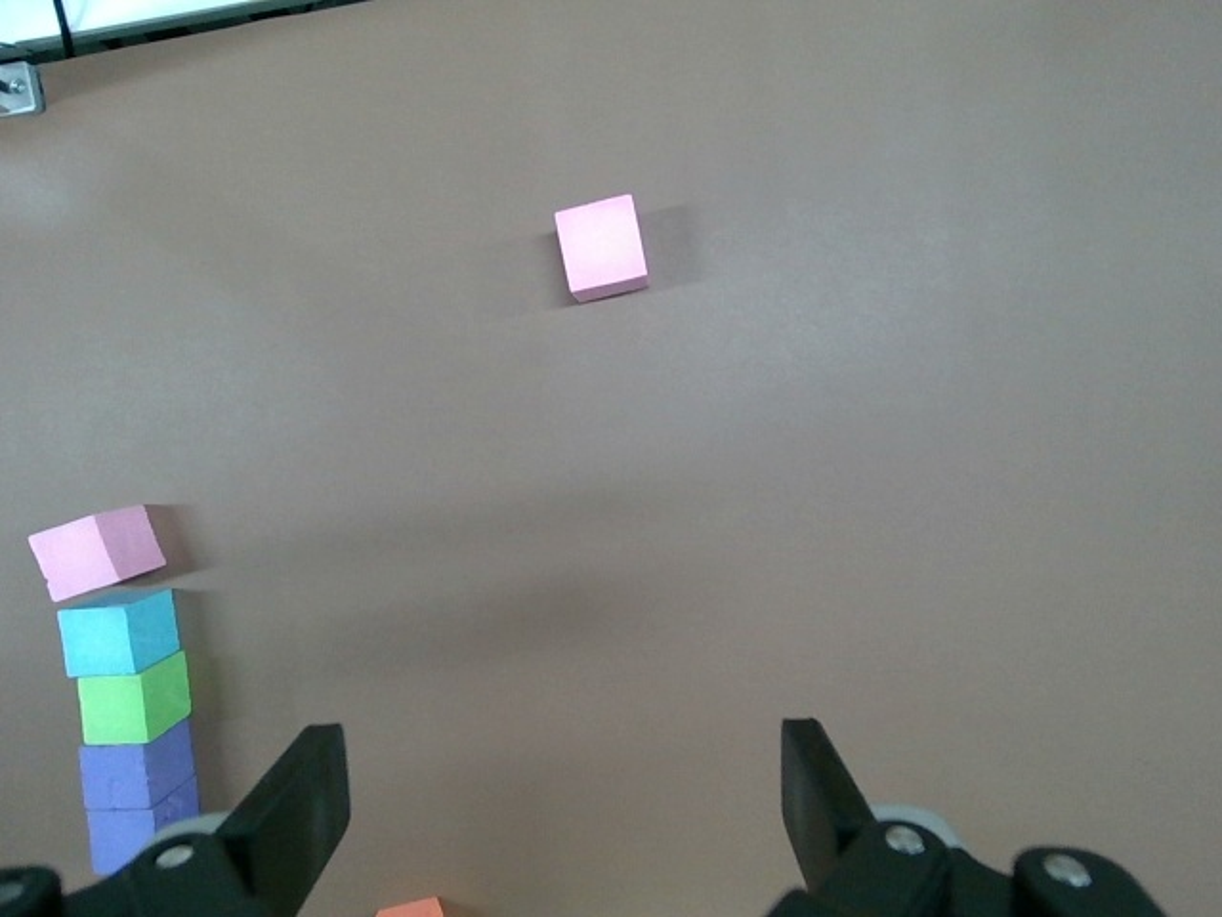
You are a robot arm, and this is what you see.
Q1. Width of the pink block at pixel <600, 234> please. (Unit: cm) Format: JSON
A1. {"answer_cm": 6}

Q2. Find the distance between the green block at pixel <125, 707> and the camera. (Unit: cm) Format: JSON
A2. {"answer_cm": 62}

